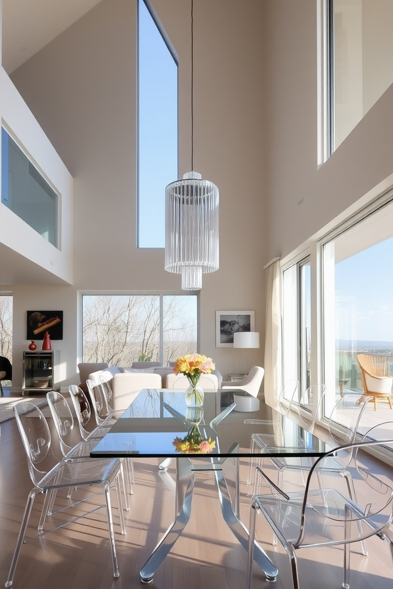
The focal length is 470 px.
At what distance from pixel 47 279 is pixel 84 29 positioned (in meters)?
5.20

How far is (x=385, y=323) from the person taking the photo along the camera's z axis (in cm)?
431

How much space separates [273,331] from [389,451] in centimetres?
429

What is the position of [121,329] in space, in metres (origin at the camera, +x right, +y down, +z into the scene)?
(-1.58, 0.74, 9.75)

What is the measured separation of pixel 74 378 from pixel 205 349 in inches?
109

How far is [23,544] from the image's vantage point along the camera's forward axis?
7.77ft

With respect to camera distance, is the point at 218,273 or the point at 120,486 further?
the point at 218,273

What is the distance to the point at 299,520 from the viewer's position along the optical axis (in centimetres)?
170

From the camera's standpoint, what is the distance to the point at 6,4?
748cm

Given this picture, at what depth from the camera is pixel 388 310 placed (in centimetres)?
425

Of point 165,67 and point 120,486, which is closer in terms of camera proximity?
point 120,486

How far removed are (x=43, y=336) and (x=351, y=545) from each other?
8100 millimetres

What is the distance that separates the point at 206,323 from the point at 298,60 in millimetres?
4832

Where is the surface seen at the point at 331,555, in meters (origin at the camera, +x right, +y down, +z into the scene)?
(0.69, 1.34, 2.32)

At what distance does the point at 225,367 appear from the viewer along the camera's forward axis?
366 inches

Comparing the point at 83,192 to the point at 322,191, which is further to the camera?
the point at 83,192

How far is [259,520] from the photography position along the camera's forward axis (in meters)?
2.72

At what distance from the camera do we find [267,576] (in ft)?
6.66

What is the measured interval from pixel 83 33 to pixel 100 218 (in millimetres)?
3752

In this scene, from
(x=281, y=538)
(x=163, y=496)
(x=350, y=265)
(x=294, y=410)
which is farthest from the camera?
(x=294, y=410)

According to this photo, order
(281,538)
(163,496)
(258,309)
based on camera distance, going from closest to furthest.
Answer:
(281,538) < (163,496) < (258,309)

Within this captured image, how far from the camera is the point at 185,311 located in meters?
9.74

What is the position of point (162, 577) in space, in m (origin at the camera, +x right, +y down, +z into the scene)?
(-0.16, 1.28, 2.04)
